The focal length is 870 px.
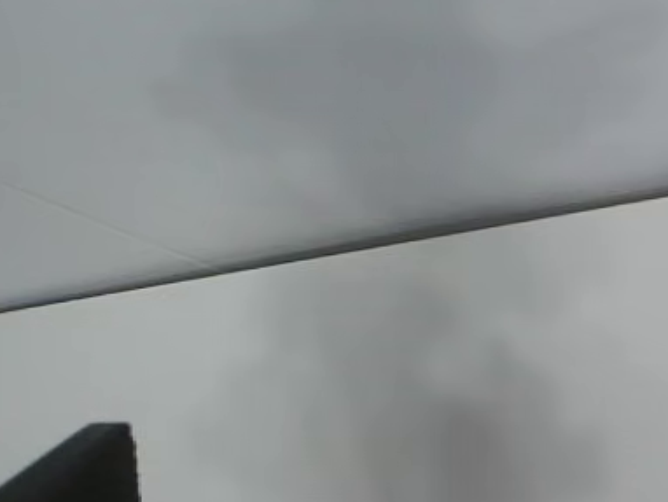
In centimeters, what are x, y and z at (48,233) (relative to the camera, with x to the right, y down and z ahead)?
(-14.9, -0.9, 47.6)

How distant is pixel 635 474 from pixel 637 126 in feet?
0.517

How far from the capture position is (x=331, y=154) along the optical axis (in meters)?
0.416

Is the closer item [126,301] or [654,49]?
[654,49]

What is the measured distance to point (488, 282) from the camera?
423 millimetres

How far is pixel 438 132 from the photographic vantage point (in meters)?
0.400

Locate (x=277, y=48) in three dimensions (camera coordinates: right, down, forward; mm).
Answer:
(-22, -81, 353)

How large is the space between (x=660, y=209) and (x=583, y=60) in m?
0.095

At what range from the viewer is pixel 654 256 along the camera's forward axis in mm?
399

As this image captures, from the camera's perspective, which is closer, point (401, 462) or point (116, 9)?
point (116, 9)

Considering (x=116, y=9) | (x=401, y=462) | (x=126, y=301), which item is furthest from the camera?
(x=126, y=301)

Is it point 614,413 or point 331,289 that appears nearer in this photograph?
point 614,413

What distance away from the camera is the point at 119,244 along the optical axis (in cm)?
48.6

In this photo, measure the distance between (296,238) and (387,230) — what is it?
5.0 centimetres

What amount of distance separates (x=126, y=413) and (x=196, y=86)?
179 mm

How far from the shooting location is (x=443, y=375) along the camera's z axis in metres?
0.409

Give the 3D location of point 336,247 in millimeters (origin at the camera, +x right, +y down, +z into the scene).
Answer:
(2, -2, 494)

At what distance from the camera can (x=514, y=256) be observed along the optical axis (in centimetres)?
42.5

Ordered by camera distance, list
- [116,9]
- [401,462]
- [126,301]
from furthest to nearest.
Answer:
[126,301]
[401,462]
[116,9]

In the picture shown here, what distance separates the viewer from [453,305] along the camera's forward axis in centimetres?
42.4

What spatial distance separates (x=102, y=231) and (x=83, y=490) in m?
0.392

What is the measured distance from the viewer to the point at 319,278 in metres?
0.456

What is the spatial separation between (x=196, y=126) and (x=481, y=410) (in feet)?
0.594
